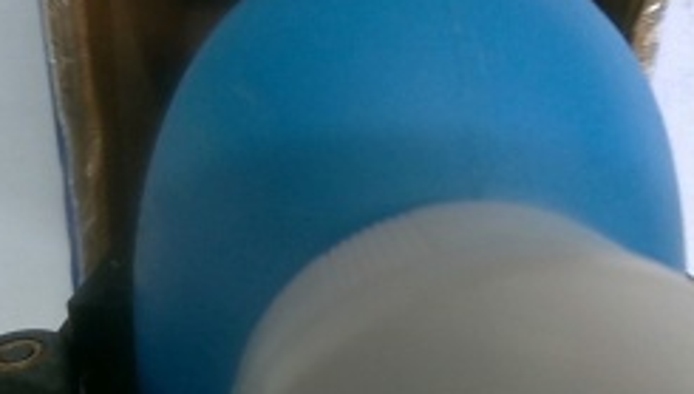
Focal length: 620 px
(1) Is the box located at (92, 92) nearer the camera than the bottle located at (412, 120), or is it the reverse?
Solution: bottle
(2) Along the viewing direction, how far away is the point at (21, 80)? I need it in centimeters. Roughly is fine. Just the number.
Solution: 26
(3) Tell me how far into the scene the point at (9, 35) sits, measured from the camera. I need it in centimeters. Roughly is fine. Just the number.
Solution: 25
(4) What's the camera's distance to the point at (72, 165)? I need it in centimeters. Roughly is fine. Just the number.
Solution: 10
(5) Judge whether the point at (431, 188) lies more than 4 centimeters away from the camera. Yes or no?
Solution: Yes.
